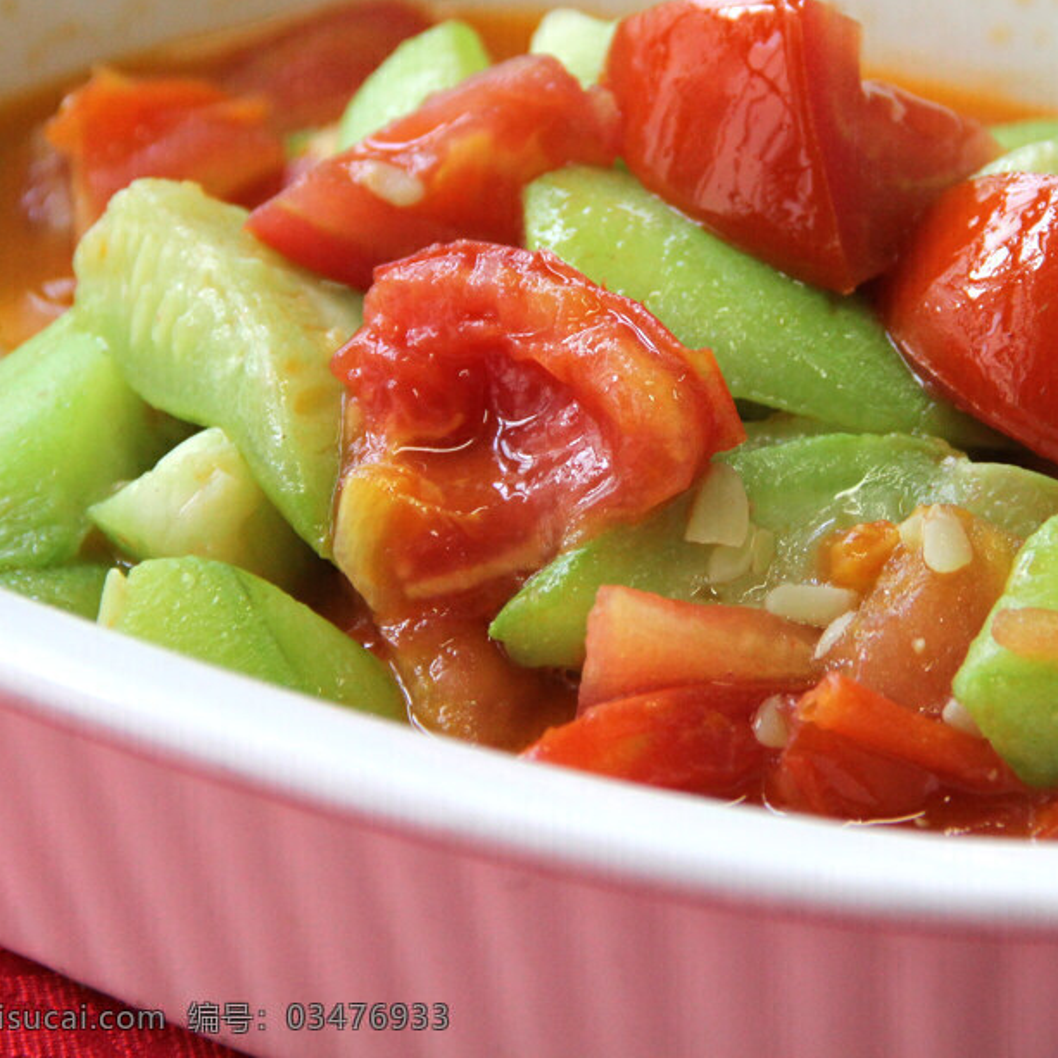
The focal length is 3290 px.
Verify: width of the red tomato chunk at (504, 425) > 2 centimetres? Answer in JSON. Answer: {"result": true}
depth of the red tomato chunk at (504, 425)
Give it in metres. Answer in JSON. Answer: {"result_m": 0.304}
